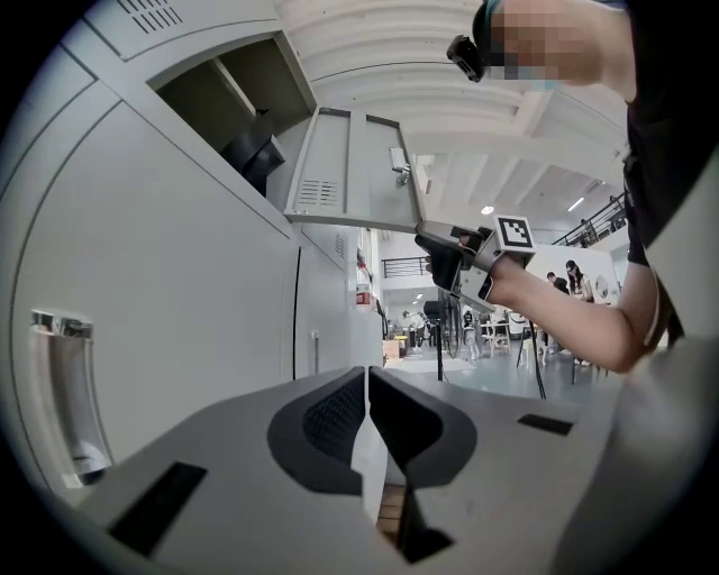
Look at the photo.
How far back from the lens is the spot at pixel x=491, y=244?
The spot at pixel x=491, y=244 sits about 0.214 metres away.
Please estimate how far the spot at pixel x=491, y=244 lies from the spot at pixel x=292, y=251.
roughly 0.314 metres
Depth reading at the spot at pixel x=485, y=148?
Around 1.035 metres.
